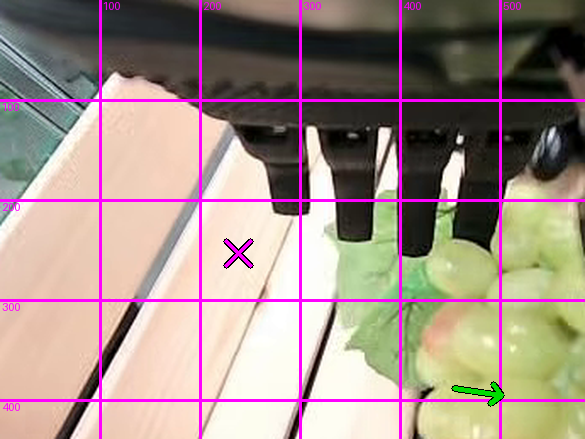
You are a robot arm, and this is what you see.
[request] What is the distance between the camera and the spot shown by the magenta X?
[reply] Its depth is about 11.1 in.
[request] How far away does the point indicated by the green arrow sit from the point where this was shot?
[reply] Its depth is about 5.2 in.
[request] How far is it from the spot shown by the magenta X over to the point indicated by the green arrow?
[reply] Just about 6.9 in.
